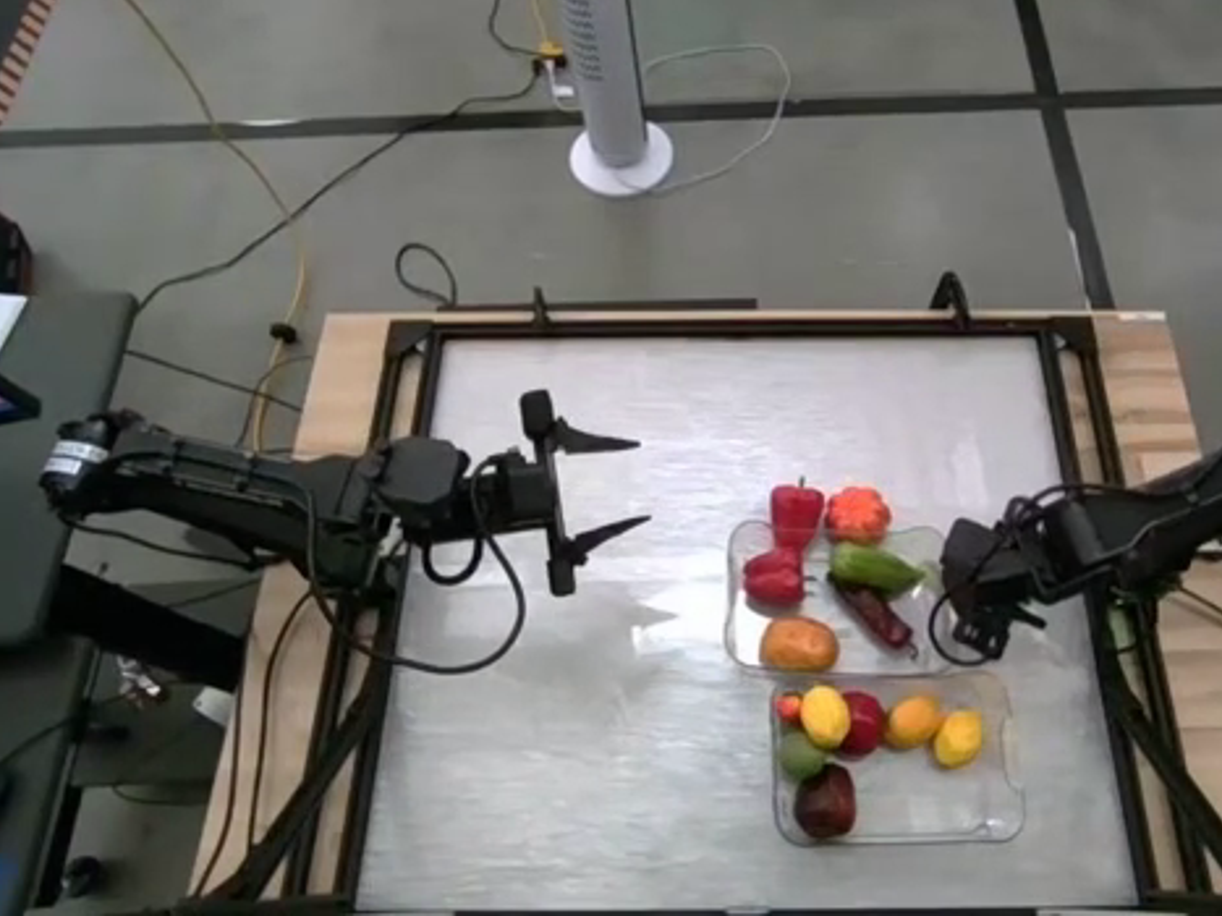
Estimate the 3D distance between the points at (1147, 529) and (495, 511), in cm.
56.6
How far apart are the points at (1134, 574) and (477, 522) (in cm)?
68.2
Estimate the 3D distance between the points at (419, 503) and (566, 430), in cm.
14.6
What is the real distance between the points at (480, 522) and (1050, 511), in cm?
51.2
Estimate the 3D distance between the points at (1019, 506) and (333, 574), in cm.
74.7
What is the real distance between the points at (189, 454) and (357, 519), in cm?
14.9
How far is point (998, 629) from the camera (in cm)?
88.5
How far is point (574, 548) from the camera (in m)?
0.738
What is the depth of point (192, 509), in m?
0.793
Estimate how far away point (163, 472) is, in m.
0.689
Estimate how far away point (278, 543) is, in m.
0.854
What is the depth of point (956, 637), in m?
0.885
